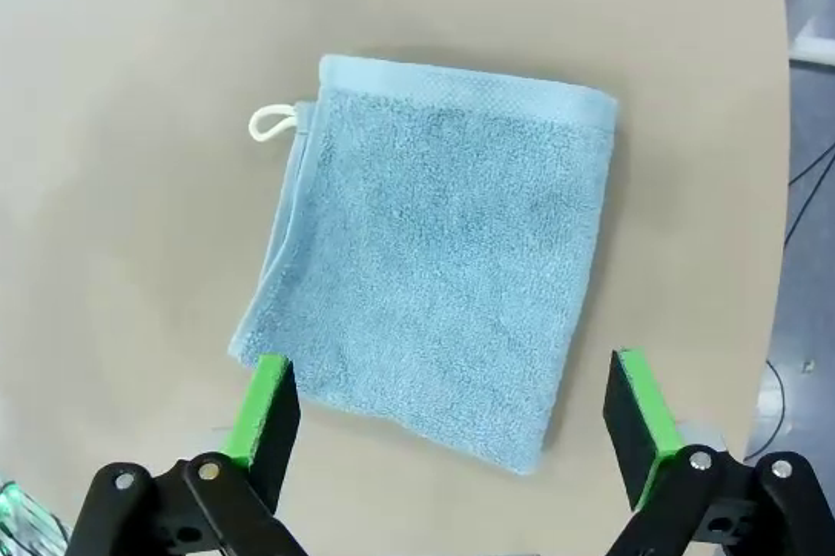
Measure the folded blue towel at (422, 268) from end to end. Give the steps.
Actual span ≈ 18.0 cm
Opposite edges: (379, 417), (481, 72)
Span in pixels = √((481 - 379)² + (417 - 72)²) = 360 px
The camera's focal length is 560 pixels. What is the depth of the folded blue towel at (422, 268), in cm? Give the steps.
Distance = focal length × actual span / span in pixels = 560 × 18.0 / 360 = 28.0 cm
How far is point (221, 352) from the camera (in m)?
0.35
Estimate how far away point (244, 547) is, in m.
0.07
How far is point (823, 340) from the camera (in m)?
0.94
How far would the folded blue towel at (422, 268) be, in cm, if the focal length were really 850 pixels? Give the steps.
Distance = focal length × actual span / span in pixels = 850 × 18.0 / 360 = 42.5 cm
